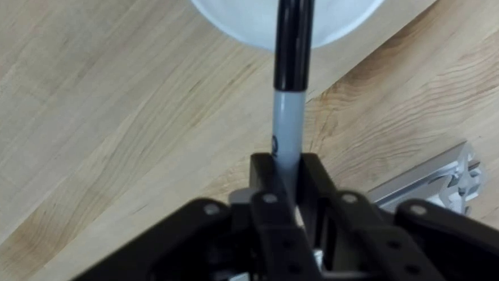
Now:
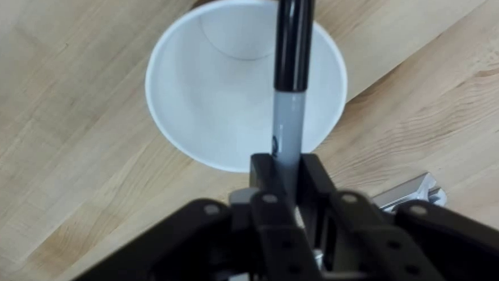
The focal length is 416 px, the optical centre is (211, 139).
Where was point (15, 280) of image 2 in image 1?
out of view
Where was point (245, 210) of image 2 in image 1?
on the gripper
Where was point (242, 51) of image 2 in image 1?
out of view
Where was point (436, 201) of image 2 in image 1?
[475, 179]
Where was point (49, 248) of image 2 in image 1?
[20, 241]
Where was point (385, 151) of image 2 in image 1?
[419, 112]
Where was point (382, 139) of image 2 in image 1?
[417, 96]
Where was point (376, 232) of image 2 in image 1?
on the gripper
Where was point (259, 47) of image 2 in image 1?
out of view
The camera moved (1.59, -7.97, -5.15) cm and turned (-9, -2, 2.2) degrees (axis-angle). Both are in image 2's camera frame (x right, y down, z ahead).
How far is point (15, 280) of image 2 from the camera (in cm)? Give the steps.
Same point in image 1: out of view, so can't triangulate
Estimated depth ≈ 49.7 cm
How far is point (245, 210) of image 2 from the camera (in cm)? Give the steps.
Same point in image 1: it moves with the camera, so can't triangulate
Estimated depth ≈ 13.0 cm
